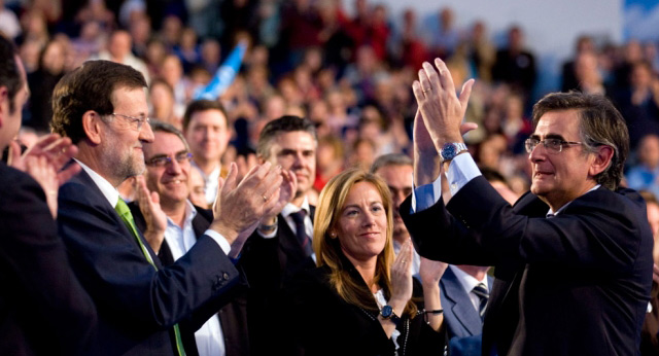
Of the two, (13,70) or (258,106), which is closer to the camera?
(13,70)

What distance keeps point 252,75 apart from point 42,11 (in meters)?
2.66

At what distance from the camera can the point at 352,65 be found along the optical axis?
508 inches

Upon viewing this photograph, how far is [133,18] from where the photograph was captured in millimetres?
10500

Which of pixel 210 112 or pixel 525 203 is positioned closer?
pixel 525 203

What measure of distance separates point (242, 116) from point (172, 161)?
458 centimetres

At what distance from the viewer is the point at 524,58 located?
1333 cm

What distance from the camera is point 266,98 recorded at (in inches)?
408

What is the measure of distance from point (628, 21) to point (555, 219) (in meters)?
11.8

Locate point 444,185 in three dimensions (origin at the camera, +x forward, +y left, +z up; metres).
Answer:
(4.12, -0.55, -0.04)

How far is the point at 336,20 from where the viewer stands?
1315cm

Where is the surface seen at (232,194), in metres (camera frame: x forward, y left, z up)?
(2.87, 0.33, -0.06)

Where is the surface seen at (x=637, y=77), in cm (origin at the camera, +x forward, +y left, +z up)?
(1127, -405, 132)

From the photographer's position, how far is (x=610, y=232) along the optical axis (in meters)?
2.78

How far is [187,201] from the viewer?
4605 mm

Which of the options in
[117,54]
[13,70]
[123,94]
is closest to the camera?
[13,70]

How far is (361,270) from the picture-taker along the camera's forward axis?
13.1 feet

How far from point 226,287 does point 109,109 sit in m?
0.74

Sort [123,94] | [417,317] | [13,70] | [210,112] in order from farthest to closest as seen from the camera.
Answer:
1. [210,112]
2. [417,317]
3. [123,94]
4. [13,70]

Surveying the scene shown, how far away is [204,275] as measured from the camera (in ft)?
8.96

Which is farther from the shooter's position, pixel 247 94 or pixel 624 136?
pixel 247 94

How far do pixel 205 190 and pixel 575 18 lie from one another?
10.2 m

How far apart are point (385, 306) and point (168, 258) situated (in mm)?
1118
